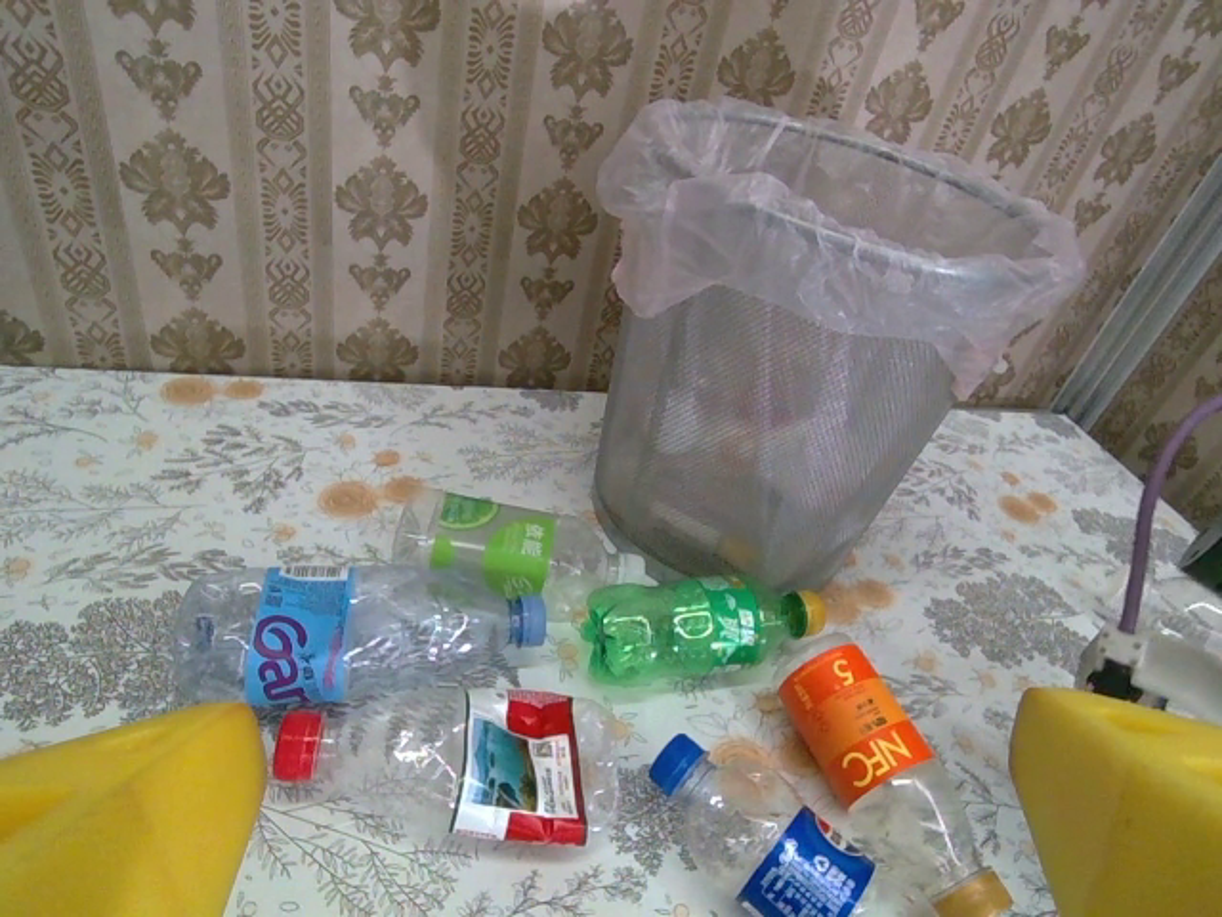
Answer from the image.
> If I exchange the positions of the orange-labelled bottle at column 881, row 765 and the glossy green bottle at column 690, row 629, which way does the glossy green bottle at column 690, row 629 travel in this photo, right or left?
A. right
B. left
A
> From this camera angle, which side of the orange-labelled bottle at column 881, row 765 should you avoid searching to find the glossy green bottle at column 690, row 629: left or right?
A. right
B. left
A
